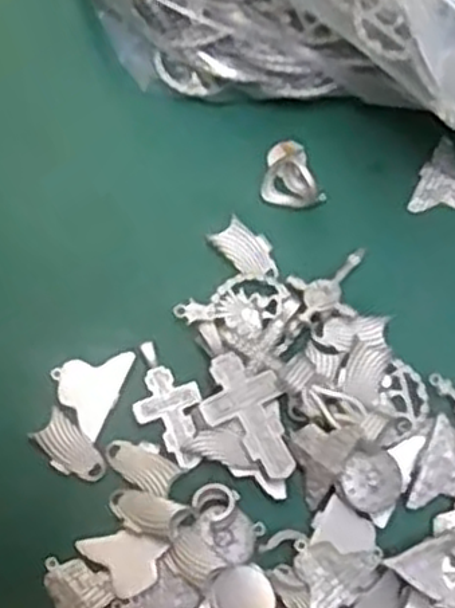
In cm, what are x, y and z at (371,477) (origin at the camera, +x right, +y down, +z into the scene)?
(5.3, 6.4, 33.2)

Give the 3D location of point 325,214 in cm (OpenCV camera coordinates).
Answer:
(3.9, -3.5, 37.1)

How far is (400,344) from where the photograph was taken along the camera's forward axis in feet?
1.166

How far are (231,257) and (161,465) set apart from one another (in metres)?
0.086

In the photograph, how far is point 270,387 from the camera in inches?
13.48

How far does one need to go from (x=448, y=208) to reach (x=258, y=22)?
0.106 meters

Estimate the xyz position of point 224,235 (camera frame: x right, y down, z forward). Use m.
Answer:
(-0.001, -0.026, 0.359)

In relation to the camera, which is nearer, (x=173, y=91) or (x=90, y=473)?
(x=90, y=473)

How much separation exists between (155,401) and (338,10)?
15.4 centimetres

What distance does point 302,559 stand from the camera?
321mm

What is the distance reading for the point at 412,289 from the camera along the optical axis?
0.366 m

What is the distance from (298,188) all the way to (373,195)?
31mm

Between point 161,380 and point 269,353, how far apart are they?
0.042 metres

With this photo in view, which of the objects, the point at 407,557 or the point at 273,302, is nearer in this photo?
the point at 407,557

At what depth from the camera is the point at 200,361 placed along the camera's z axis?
34.6 centimetres

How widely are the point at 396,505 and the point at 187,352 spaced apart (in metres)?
0.097

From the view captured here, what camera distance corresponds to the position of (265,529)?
332 millimetres

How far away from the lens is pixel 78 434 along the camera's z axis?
33.5 cm

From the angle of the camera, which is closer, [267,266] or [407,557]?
[407,557]

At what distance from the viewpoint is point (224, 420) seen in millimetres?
332

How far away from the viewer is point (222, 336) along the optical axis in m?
0.346
